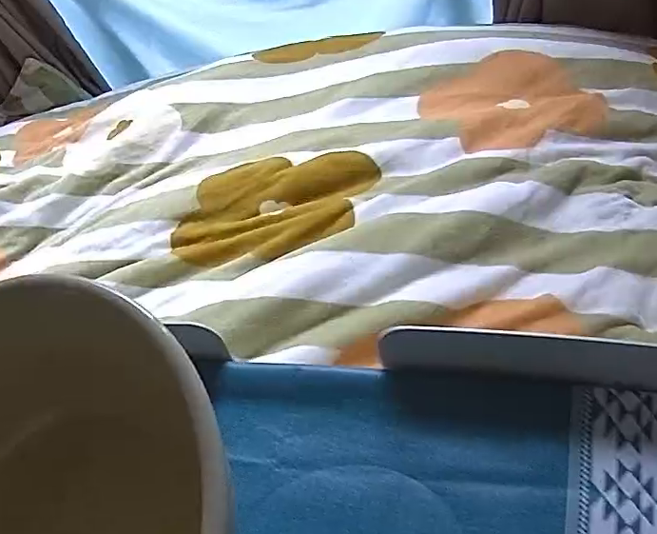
How far away does the bowl at [34, 471] sit from the point where this was shot (millimetres)? Leave out the unit.

130

How far away does the surface at [3, 381] sit from the point where this was shot (millimetres)? Leave out the unit.

127

How far away does the surface at [267, 88] sit from the point where this was shot (millimetres)? Leave out the unit.

947

How far away does the surface at [229, 135] sit from the point where this was shot (millimetres)? Leave out the unit.

883

How far away does the surface at [365, 445] sit from the point where this was shot (millimetres)? Leave out the unit.

286

How far away does the surface at [12, 69] sit from the point where this was shot (millimetres)? Leave out the unit.

1307

Depth estimate for the surface at [174, 319], please. Answer in millimetres. Leave out the unit.

605

